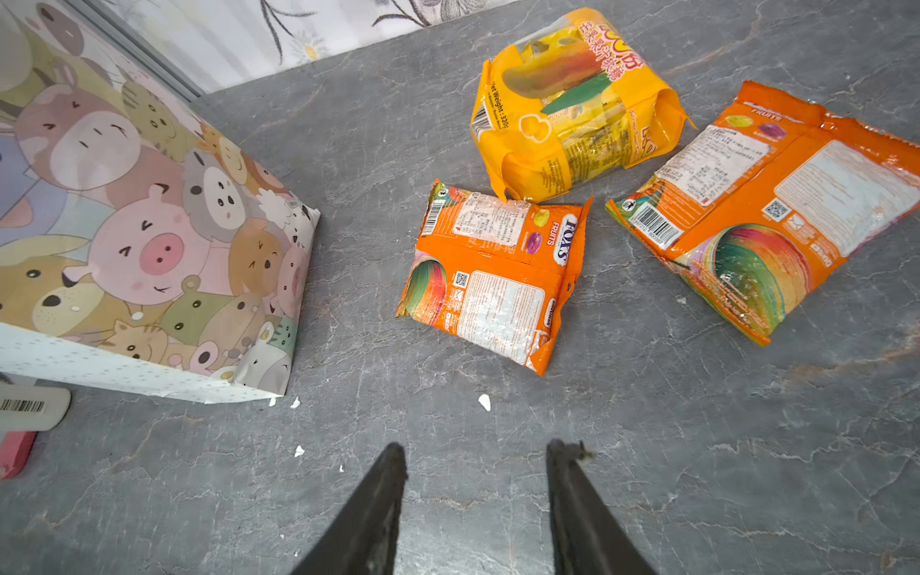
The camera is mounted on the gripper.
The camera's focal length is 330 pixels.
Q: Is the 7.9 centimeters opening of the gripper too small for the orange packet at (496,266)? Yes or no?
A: Yes.
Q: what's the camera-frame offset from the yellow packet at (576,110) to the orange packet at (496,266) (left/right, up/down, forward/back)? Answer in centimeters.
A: 6.2 centimeters to the left, 11.5 centimeters down and 0.7 centimeters forward.
